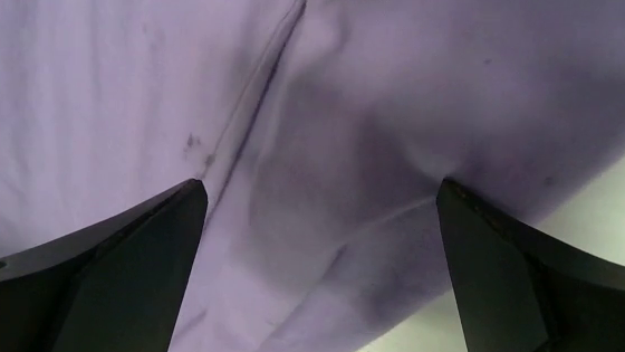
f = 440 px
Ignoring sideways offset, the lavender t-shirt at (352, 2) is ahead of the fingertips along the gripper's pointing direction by 3.1 centimeters.
